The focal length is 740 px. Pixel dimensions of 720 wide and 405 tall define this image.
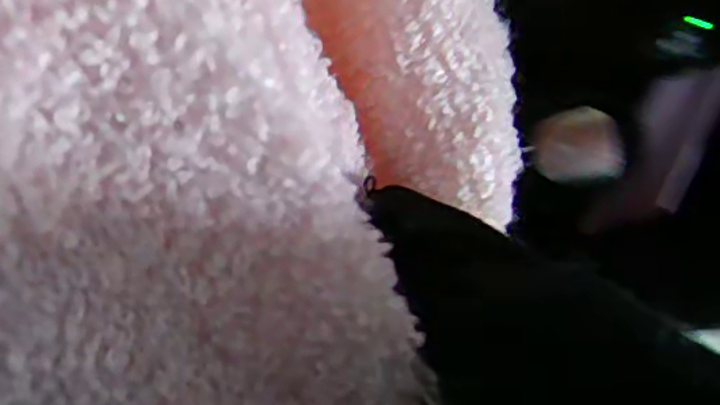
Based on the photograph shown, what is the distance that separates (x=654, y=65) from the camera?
4.92 inches

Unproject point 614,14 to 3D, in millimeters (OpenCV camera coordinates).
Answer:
(35, -27, 125)

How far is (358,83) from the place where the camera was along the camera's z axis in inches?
3.89

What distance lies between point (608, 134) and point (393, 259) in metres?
0.051

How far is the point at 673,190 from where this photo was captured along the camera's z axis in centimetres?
13.4

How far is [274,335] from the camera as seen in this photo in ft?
0.279

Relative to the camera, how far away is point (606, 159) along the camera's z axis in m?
0.126

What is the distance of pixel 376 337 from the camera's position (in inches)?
3.52

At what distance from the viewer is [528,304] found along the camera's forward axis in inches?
3.07

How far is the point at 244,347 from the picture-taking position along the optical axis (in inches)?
3.30

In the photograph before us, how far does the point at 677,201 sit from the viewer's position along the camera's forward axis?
5.29 inches

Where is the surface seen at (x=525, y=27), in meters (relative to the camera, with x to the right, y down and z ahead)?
(0.024, -0.027, 0.131)

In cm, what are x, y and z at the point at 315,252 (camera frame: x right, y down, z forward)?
(-0.5, 0.6, 8.6)
